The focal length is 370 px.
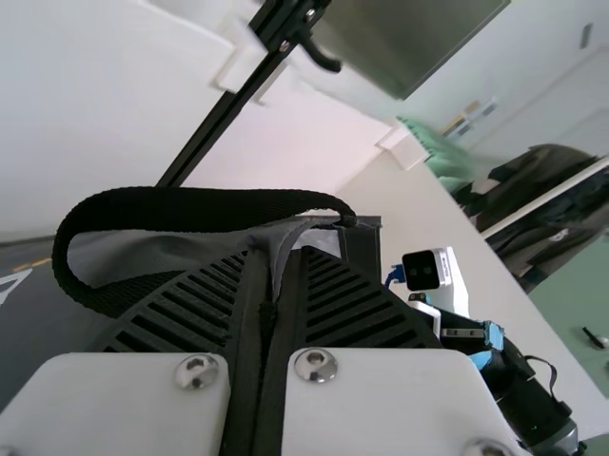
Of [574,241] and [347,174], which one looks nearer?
[347,174]

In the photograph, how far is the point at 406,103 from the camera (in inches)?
47.25

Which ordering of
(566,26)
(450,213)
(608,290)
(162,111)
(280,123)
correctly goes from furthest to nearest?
(608,290)
(566,26)
(450,213)
(280,123)
(162,111)

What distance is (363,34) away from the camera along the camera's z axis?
84.5cm

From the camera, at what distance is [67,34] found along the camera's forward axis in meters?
0.301

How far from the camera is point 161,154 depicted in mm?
483

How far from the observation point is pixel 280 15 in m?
0.405

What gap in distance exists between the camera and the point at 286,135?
607 millimetres

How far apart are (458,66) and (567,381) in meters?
0.951

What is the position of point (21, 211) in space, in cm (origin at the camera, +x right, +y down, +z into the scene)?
(-33.8, -1.3, 43.8)

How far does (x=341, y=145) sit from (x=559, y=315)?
1950mm

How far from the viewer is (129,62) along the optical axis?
350 millimetres

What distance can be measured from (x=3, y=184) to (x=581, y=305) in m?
2.450

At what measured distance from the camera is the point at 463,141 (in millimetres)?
1811

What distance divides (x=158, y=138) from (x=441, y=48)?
90.3 cm

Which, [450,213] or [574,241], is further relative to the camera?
[574,241]

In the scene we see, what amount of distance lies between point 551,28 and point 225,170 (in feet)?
4.625

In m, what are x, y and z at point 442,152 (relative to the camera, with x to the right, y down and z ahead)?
(0.469, -0.238, 1.264)

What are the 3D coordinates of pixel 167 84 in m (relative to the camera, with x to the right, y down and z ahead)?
(-0.146, -0.148, 0.395)

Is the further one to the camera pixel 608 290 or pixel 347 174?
pixel 608 290

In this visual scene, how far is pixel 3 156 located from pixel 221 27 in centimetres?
25.5

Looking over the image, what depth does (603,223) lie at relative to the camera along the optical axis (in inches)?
47.64

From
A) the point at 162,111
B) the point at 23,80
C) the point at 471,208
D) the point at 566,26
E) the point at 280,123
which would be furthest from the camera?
the point at 566,26
